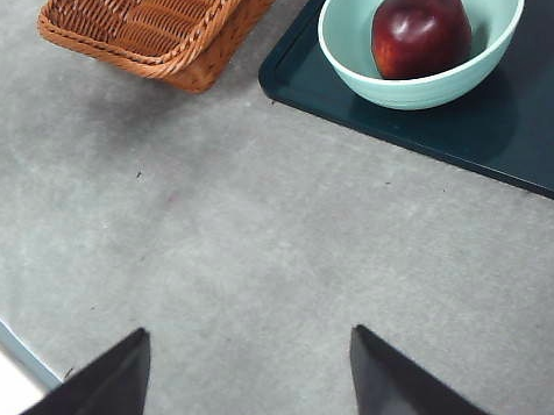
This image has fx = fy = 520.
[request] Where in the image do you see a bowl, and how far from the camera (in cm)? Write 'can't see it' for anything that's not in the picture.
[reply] (x=354, y=11), 37 centimeters
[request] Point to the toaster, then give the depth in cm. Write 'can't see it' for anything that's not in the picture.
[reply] can't see it
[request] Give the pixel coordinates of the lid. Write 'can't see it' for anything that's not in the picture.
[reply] can't see it
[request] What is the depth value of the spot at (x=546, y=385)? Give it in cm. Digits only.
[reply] 27
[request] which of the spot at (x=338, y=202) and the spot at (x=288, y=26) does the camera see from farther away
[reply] spot at (x=288, y=26)
